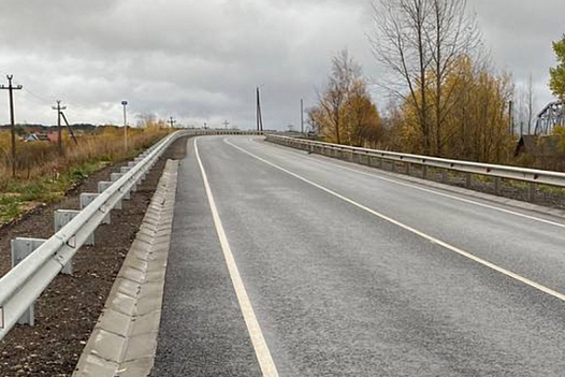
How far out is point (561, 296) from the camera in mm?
8755

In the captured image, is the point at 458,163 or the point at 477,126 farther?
the point at 477,126

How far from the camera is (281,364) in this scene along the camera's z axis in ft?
21.3

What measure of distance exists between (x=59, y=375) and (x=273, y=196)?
1599 cm

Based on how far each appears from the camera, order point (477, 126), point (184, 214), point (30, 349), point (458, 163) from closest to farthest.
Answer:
1. point (30, 349)
2. point (184, 214)
3. point (458, 163)
4. point (477, 126)

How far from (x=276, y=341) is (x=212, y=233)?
7.69 m

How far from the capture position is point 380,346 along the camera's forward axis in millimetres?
6916

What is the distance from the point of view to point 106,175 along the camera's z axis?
28667 mm

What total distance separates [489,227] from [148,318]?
28.2 feet

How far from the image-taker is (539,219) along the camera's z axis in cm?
1709

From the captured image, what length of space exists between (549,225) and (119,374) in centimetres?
1150

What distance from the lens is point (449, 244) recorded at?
1290cm

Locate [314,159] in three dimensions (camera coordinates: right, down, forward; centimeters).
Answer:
(173, -152, 4637)

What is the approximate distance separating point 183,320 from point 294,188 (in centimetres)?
1613

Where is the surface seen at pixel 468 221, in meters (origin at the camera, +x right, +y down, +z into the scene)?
(3.55, 0.62, 16.20)

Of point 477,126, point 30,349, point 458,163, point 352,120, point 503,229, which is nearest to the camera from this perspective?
point 30,349

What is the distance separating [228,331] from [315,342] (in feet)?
3.00

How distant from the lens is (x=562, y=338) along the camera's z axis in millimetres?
6986

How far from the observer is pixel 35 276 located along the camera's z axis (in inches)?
261

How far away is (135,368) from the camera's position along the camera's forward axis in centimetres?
657

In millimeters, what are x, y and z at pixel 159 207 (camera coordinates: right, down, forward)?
(-2649, 454, 19577)

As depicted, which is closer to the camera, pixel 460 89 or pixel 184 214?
pixel 184 214

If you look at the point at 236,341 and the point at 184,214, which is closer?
the point at 236,341
